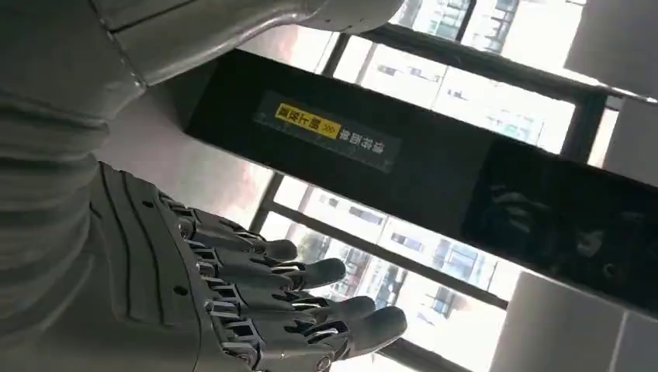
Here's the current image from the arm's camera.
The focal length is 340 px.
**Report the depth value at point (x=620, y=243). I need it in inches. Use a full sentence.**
From the viewpoint of this photo, point (x=620, y=243) is 15.2 in away.

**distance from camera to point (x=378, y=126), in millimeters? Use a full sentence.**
Point (x=378, y=126) lies at roughly 452 mm from the camera.

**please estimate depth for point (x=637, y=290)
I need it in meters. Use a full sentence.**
Point (x=637, y=290) is at a depth of 0.375 m.

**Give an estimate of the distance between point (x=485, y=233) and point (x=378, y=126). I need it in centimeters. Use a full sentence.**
The estimated distance from point (x=378, y=126) to point (x=485, y=233) is 19.1 cm.

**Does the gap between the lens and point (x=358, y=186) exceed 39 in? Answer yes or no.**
no

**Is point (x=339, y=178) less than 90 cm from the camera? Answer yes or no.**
yes

